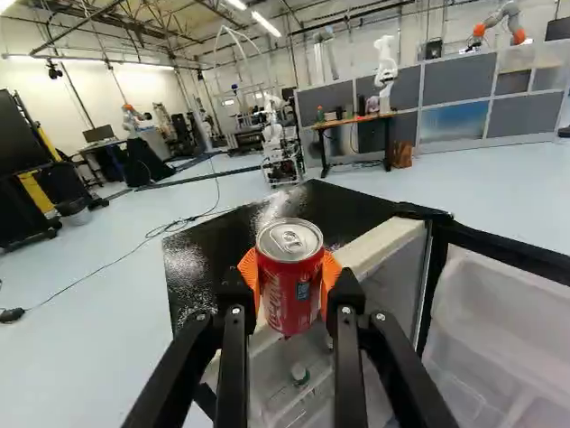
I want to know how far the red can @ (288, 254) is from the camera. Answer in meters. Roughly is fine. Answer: 0.16 meters
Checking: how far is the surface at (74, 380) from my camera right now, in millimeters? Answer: 1071 millimeters
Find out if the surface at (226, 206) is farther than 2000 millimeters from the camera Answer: yes
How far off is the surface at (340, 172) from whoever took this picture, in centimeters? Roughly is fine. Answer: 328 centimeters
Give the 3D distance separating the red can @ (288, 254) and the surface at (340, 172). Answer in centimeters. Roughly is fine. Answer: 330 centimeters
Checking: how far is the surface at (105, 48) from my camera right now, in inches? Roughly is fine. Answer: 221 inches
